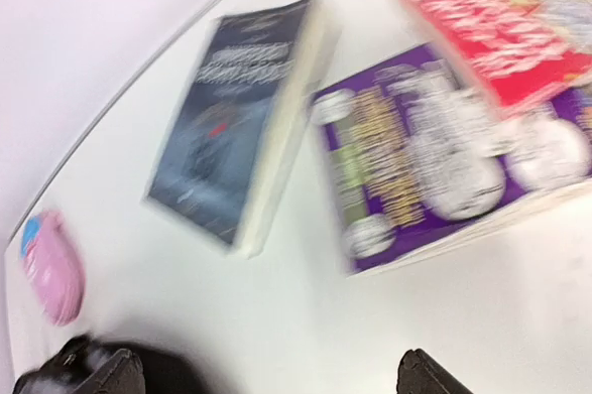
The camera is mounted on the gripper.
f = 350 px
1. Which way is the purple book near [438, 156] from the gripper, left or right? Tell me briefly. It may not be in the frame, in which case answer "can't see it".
To grasp the purple book near [438, 156], the jaws have to slide right.
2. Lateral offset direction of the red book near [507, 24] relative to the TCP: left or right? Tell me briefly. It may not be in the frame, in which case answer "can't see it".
With the gripper as reference, the red book near [507, 24] sits to the right.
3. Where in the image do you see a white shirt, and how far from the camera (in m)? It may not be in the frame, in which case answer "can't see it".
can't see it
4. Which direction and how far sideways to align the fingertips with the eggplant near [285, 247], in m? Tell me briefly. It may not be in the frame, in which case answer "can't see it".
can't see it
